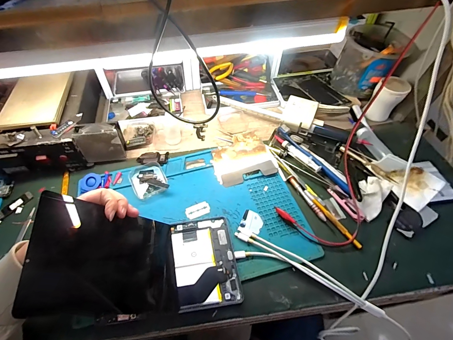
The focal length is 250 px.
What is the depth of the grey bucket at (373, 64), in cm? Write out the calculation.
Endpoints: (391, 25), (345, 95)
True size ≈ 18.8 cm
Size in the image = sqrt((391 - 345)^2 + (95 - 25)^2) = 84 px
Depth = focal length * true size / size in the image = 250 * 18.8 / 84 = 56.0 cm
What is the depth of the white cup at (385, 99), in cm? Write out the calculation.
Endpoints: (401, 78), (367, 119)
True size ≈ 11.0 cm
Size in the image = sqrt((401 - 367)^2 + (119 - 78)^2) = 53 px
Depth = focal length * true size / size in the image = 250 * 11.0 / 53 = 51.9 cm
